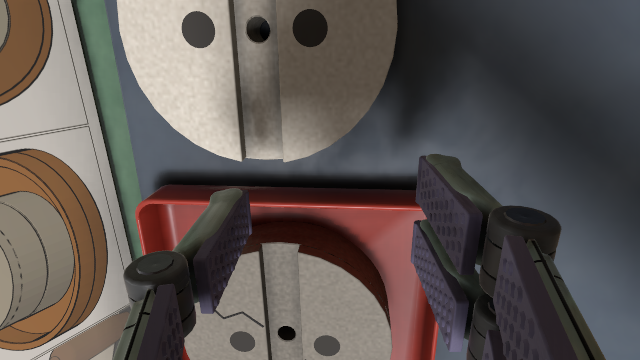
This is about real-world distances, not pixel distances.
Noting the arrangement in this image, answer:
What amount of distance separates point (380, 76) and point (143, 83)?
0.115m

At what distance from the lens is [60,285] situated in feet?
0.781

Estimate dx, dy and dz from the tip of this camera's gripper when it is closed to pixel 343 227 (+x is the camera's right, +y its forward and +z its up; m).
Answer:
(0.011, 0.109, -0.012)

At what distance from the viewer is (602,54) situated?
195mm

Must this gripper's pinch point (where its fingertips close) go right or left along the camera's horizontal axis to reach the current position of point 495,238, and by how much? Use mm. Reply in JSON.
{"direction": "right", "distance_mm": 36}

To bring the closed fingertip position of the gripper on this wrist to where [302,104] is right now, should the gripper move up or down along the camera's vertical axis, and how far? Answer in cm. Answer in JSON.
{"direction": "up", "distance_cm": 5.4}

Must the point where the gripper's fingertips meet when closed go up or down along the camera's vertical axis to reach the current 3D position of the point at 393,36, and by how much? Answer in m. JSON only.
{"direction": "up", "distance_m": 0.082}

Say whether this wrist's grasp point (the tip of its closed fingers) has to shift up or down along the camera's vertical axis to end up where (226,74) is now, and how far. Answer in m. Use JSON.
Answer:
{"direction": "up", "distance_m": 0.068}

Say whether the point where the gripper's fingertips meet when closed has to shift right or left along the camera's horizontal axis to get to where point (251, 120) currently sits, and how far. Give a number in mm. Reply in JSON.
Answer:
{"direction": "left", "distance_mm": 40}

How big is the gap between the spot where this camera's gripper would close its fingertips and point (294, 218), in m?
0.112

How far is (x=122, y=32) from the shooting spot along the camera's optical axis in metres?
0.178

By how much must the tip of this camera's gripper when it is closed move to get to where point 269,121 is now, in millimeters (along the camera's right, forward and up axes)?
(-30, 65, 48)

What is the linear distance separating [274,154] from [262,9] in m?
0.071

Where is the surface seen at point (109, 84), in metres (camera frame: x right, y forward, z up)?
(-0.132, 0.236, 0.060)

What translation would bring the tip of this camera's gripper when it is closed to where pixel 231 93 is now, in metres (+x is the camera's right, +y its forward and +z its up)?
(-0.047, 0.054, 0.060)

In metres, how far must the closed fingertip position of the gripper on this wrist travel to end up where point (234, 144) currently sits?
0.087

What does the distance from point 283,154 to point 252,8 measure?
0.070m

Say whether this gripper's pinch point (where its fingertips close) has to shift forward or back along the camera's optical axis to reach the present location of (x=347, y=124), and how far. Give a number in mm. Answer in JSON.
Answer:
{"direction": "forward", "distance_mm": 54}

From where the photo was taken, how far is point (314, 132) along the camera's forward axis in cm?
18.6

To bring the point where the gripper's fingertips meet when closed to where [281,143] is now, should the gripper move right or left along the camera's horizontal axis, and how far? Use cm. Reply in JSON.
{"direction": "left", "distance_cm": 2.4}
